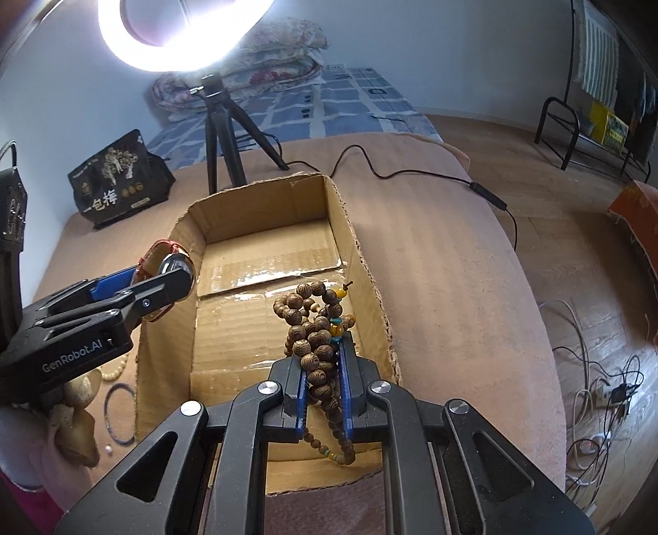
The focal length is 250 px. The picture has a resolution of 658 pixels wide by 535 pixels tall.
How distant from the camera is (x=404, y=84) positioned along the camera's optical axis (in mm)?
1139

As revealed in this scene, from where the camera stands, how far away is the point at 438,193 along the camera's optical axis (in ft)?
1.01

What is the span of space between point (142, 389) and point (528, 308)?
35.5 cm

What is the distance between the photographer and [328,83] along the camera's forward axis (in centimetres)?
80.7

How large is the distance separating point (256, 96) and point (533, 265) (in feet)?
3.78

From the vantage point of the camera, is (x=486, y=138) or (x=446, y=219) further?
(x=486, y=138)

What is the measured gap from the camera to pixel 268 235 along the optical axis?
284mm

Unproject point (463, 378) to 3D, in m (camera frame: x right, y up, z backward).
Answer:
(0.115, -0.086, -0.172)

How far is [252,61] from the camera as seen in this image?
0.69 meters

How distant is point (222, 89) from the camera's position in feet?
0.73

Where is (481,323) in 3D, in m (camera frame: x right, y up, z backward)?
(0.146, -0.046, -0.197)

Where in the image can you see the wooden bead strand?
[315,329]

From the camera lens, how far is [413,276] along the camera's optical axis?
0.774 feet

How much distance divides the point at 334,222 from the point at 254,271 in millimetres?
96

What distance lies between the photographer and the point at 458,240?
25.8 cm

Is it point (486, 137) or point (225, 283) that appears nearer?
point (225, 283)

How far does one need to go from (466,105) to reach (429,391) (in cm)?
175.2

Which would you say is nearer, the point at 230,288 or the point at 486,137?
the point at 230,288
